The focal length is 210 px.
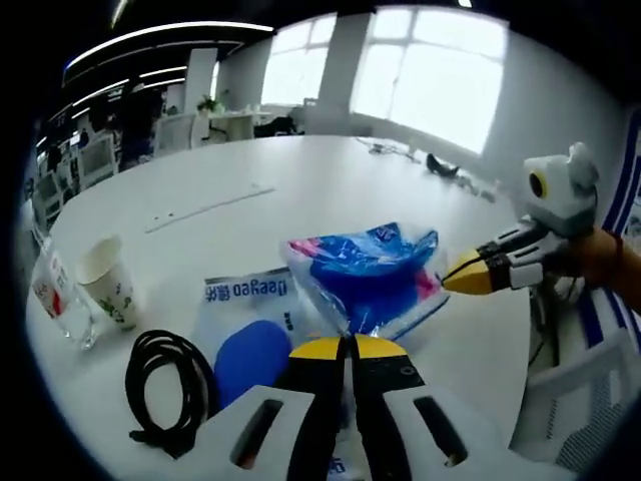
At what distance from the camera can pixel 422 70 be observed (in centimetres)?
161.2

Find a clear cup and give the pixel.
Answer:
(55, 305)

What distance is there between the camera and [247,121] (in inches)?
98.51

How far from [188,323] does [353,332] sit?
17.1 cm

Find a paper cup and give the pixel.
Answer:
(108, 294)

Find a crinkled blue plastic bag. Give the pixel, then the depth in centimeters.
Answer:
(366,276), 14.2 centimeters

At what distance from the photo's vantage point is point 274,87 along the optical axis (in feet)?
9.722

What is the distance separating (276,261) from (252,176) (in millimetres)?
316

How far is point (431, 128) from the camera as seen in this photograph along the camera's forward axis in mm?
1880

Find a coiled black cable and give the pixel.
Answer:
(165, 386)

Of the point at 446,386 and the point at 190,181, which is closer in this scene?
the point at 446,386

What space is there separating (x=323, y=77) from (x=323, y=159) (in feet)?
8.820

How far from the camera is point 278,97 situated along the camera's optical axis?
300.1cm

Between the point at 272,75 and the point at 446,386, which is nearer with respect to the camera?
the point at 446,386

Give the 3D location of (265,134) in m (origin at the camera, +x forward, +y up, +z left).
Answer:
(2.178, 1.326, 0.909)

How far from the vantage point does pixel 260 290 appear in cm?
20.2

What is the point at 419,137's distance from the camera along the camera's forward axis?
1995mm

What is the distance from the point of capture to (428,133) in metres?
1.915

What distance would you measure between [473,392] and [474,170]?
2.190 meters

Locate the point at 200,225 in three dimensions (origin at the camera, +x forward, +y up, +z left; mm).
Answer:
(292, 32, 232)

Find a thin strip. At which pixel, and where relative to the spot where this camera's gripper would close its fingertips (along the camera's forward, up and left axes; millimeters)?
[212, 206], offset (218, 124, 241)

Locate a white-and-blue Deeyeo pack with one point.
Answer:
[240,297]

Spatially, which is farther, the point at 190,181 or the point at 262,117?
the point at 262,117
